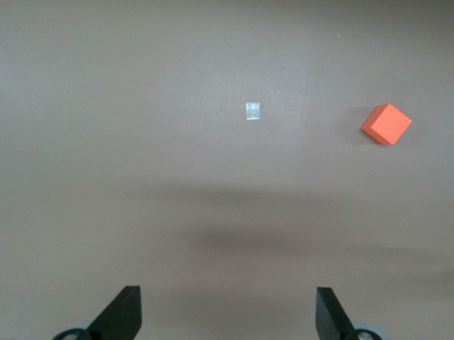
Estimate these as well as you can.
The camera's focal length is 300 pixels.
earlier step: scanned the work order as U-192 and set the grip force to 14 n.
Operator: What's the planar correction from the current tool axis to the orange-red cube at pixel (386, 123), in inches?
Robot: 9.3 in to the right, 5.0 in up.
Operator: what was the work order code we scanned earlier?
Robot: the work order code was U-192.
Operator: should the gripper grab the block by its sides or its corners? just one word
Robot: sides
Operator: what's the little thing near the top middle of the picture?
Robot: it's a small, shiny, pale square that's lying on the grey surface.
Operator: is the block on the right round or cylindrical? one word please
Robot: neither
